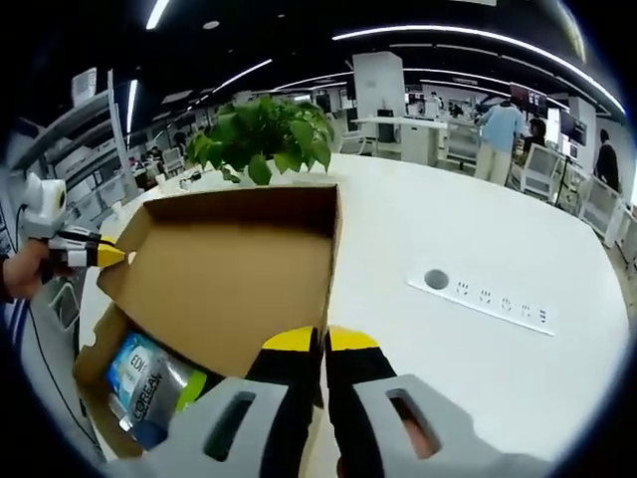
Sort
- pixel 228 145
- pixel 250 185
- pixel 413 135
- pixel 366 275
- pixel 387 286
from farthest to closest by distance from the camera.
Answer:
pixel 413 135
pixel 250 185
pixel 228 145
pixel 366 275
pixel 387 286

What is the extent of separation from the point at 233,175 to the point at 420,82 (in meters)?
5.99

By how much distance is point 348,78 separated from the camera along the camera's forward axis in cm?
433.4

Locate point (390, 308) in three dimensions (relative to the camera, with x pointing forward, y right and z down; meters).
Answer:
(0.252, 0.093, 0.095)

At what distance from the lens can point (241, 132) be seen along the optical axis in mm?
363

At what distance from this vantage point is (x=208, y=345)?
140 mm

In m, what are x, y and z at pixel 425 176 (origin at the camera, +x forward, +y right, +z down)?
(0.610, 0.350, -0.194)

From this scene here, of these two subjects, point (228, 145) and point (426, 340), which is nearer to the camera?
point (426, 340)

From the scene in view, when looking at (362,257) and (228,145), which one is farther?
(228,145)

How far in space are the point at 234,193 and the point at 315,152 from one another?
29.4 cm

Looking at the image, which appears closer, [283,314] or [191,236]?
[283,314]

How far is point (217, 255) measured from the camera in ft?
0.64

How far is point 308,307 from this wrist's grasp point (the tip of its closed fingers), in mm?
34

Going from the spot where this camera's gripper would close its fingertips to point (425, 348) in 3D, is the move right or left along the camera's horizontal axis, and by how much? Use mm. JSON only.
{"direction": "right", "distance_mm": 112}

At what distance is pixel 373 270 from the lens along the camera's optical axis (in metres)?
0.31

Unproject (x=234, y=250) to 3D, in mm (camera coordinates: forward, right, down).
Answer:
(196, -84, 15)

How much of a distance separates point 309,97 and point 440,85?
366.1 cm

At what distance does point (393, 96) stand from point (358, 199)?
5.16 m

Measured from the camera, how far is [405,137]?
8.141 ft

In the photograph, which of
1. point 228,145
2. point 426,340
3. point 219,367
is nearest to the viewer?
point 219,367

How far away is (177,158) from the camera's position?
387.5 centimetres

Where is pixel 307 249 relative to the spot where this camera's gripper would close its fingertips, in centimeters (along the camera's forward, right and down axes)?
(5.4, -2.2, -4.3)

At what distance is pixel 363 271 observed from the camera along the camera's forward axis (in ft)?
1.03

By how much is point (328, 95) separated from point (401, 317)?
5986mm

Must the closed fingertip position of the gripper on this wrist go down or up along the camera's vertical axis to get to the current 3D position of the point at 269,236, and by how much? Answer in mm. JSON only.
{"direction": "up", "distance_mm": 54}

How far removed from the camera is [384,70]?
12.352 ft

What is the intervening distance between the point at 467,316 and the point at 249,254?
0.28 meters
